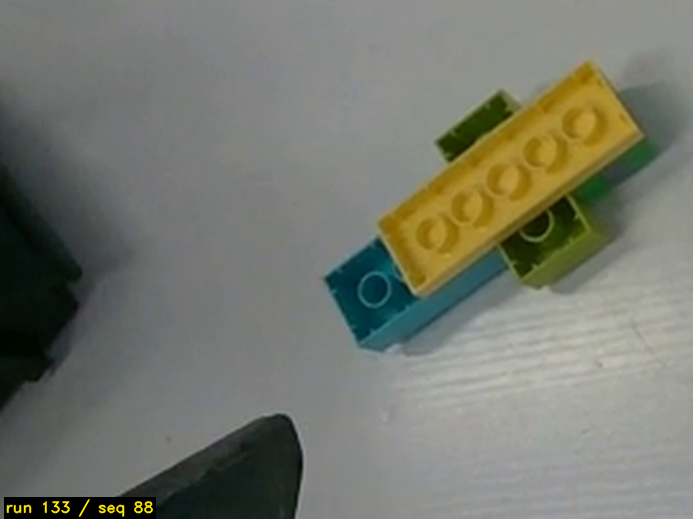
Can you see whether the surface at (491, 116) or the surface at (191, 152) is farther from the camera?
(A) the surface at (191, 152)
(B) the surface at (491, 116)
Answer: (A) the surface at (191, 152)
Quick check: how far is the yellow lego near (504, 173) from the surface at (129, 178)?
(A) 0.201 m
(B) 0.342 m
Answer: (A) 0.201 m
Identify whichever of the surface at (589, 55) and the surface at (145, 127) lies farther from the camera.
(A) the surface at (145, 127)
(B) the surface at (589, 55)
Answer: (A) the surface at (145, 127)
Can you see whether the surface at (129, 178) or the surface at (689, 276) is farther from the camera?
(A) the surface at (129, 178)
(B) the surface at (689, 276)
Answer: (A) the surface at (129, 178)
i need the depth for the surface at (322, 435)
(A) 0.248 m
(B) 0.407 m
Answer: (B) 0.407 m
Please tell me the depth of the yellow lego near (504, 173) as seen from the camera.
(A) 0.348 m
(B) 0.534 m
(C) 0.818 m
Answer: (A) 0.348 m
